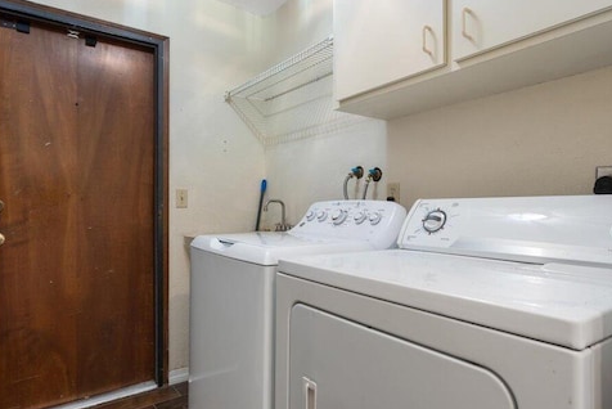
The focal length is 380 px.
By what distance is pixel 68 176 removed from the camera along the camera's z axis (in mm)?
2077

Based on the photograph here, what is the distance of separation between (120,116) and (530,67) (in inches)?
80.8

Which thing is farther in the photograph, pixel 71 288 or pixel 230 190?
pixel 230 190

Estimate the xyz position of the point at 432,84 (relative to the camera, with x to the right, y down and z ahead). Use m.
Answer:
(0.44, -0.41, 1.32)

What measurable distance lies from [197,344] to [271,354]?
567mm

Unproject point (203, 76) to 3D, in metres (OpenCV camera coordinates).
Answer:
(-0.66, -0.82, 2.48)

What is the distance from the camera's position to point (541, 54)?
3.54ft

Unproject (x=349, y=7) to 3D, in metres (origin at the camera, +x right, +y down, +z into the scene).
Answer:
(0.17, -0.77, 1.51)

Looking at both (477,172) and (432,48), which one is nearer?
(432,48)

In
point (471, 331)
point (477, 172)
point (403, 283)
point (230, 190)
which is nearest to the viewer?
point (471, 331)

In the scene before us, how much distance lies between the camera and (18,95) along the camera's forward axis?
6.37 ft

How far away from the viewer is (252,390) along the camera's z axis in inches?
43.6

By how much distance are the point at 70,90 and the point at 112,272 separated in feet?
3.36

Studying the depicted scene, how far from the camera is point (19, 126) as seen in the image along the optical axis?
194 cm

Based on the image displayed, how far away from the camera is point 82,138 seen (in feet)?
6.94

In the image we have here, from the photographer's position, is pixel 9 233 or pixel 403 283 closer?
pixel 403 283

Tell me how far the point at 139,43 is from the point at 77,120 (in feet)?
1.88

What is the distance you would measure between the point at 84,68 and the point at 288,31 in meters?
1.23

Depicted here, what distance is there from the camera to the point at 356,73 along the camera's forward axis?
149cm

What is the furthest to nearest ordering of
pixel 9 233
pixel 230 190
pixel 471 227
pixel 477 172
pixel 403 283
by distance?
pixel 230 190, pixel 9 233, pixel 477 172, pixel 471 227, pixel 403 283

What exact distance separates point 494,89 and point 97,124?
200 cm

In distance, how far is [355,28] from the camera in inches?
58.5

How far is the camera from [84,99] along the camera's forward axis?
212 centimetres
